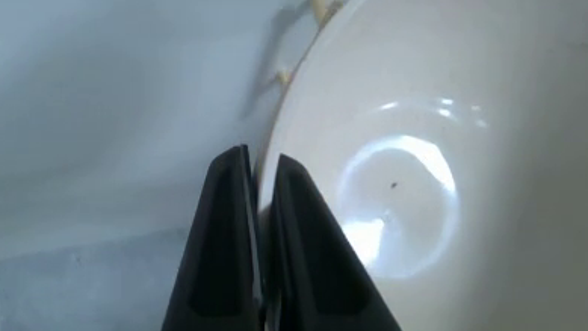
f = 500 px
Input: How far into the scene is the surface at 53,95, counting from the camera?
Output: 33 centimeters
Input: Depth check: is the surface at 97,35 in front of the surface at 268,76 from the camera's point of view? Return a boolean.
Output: true
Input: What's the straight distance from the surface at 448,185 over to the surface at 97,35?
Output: 22 centimeters
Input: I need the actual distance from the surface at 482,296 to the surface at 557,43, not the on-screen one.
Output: 9 centimeters
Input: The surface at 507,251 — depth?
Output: 19 centimeters
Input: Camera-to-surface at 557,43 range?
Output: 17 centimeters
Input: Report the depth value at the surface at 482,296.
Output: 19 centimeters
